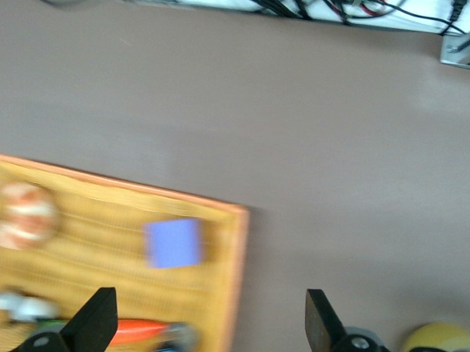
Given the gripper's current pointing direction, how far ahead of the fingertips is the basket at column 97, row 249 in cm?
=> 32.4
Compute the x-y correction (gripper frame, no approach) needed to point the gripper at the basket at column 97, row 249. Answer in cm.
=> left by 19.7, then down by 6.4
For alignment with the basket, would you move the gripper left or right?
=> left
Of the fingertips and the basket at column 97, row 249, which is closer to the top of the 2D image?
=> the basket at column 97, row 249
